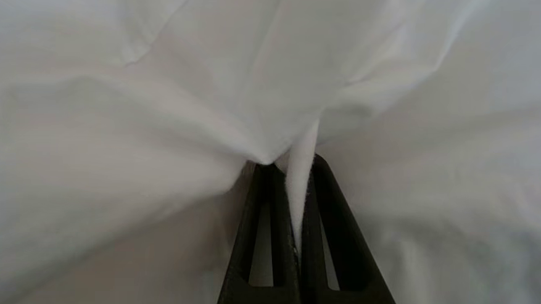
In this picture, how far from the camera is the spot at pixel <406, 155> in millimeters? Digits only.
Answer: 145
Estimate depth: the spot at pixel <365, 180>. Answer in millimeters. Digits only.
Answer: 146
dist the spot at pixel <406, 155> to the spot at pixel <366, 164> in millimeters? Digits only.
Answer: 14
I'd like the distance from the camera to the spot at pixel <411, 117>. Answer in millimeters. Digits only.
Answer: 144
